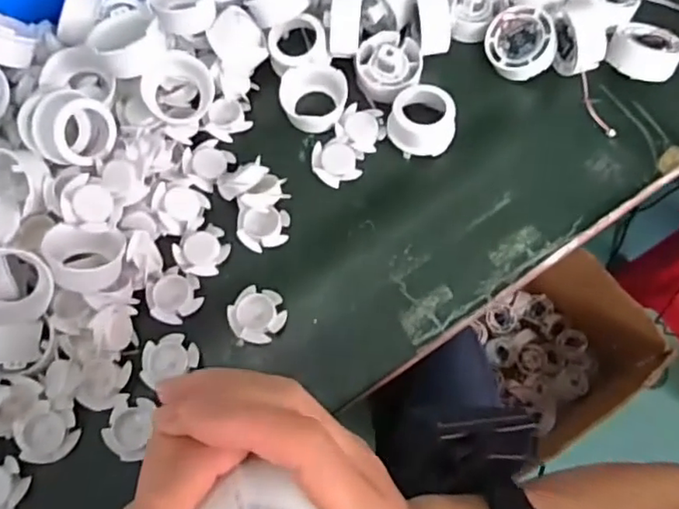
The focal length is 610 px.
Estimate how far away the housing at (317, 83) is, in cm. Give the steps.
Opposite edges: (313, 63), (313, 133)
Physical size ~ 5.7 cm
Size in pixels = 133 - 63 = 70 px
Distance = focal length * physical size / size in pixels = 610 * 5.7 / 70 = 49.7 cm
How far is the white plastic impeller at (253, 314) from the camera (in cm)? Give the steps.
Opposite edges: (226, 314), (287, 314)
Physical size ~ 4.4 cm
Size in pixels = 287 - 226 = 61 px
Distance = focal length * physical size / size in pixels = 610 * 4.4 / 61 = 44.0 cm
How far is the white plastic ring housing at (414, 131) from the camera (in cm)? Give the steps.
Opposite edges: (421, 84), (421, 156)
Physical size ~ 5.9 cm
Size in pixels = 156 - 84 = 72 px
Distance = focal length * physical size / size in pixels = 610 * 5.9 / 72 = 50.0 cm
